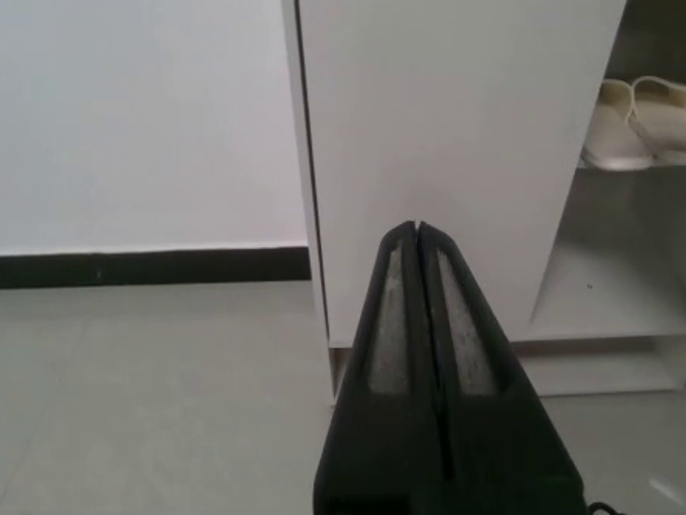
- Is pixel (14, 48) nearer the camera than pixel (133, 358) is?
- yes
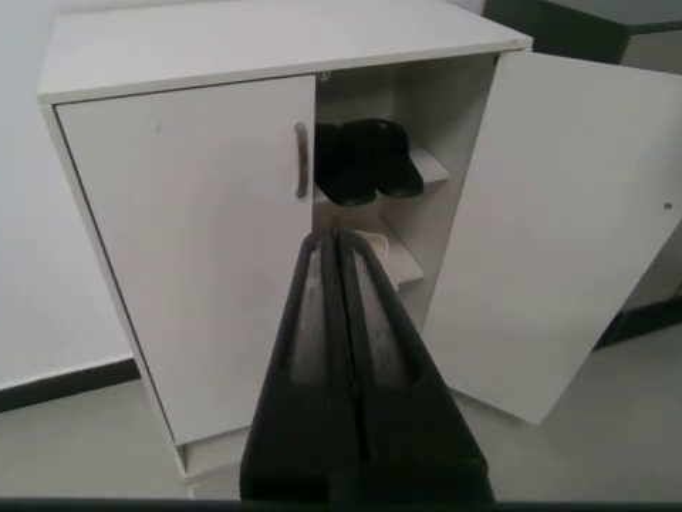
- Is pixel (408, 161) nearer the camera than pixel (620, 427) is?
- yes
